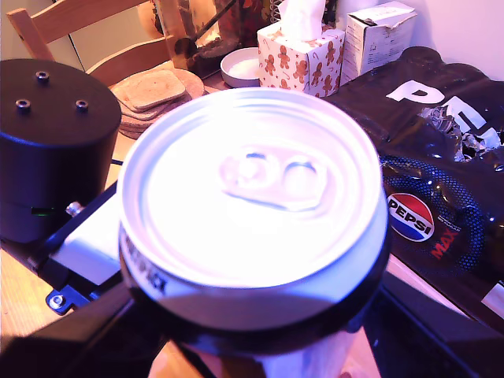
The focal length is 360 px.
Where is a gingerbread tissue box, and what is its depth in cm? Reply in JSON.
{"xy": [293, 63], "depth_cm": 58.2}
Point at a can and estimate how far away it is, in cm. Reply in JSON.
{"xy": [253, 232], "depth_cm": 7.8}
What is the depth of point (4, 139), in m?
0.139
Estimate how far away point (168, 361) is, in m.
0.379
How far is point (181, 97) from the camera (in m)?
0.654
